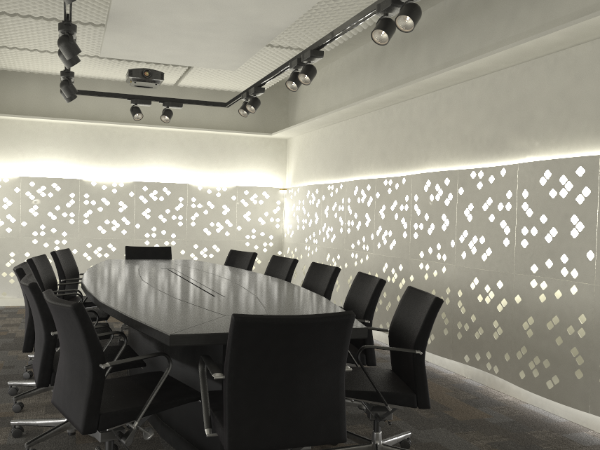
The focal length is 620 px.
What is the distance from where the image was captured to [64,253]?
4.83 m

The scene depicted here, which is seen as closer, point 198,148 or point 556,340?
point 556,340

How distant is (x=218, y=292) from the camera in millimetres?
3197

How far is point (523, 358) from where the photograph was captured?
3.61m

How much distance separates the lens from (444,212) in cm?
441

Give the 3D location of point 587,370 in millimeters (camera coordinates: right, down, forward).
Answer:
(1458, 738, 3188)

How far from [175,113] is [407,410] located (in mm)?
4910

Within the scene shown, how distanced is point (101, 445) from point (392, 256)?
2.89 m

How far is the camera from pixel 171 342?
6.72 ft

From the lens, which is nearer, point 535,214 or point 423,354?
point 423,354

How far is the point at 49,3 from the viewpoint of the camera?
431 centimetres

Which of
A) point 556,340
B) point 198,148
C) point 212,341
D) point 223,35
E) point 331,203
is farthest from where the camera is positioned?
point 198,148

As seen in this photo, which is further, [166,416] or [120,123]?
[120,123]

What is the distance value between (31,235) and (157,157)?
1638mm

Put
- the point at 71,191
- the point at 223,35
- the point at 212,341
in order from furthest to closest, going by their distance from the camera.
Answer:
1. the point at 71,191
2. the point at 223,35
3. the point at 212,341

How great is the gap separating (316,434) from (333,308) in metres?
0.80

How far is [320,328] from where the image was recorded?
6.49 ft

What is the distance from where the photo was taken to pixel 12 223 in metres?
6.52

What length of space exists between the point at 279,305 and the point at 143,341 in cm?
91

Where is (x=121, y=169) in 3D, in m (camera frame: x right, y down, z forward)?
(-2.04, -0.63, 7.06)

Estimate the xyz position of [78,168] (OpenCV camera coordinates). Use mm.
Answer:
(-2481, -631, 6888)

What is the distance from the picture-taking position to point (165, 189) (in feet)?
23.7

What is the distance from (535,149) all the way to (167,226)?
14.9 ft
